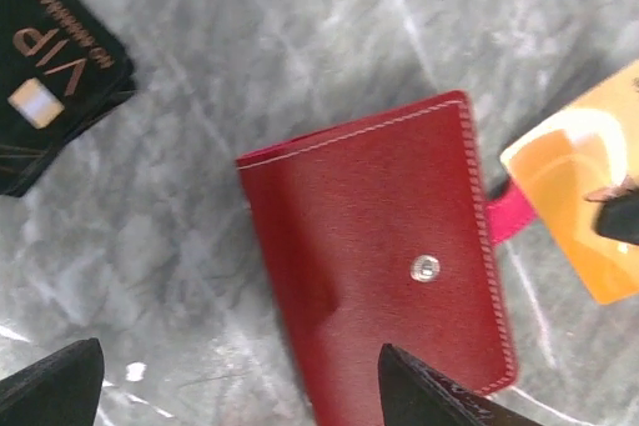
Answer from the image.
Seen from the camera, the card holder at x=362, y=191 lies at a depth of 166 millimeters.
In the pointing direction, the distance still to close between the jaws and the orange credit card at x=617, y=141 is 80 millimeters.
Centering the tool tip on the orange credit card at x=617, y=141 calls for a sideways translation of 131 millimeters to the right.
To line up with the card holder at x=362, y=191, the gripper must shift right.
